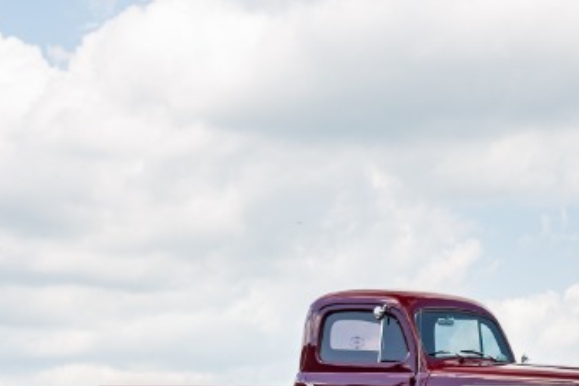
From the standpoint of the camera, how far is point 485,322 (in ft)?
60.2

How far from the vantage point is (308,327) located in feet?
59.5

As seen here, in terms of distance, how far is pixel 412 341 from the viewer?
17482 millimetres

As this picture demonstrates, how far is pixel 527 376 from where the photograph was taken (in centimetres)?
1698

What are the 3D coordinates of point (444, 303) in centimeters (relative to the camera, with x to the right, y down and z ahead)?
(152, 109, 1803)

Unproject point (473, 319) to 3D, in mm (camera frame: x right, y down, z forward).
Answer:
(1829, 1257, 18229)

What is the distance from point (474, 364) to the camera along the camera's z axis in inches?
690

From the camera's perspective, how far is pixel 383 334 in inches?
695

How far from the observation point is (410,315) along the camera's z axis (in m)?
17.6

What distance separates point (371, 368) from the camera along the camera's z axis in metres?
17.6

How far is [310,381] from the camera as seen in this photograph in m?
17.8

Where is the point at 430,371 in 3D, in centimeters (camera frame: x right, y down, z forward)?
(133, 169, 1726)
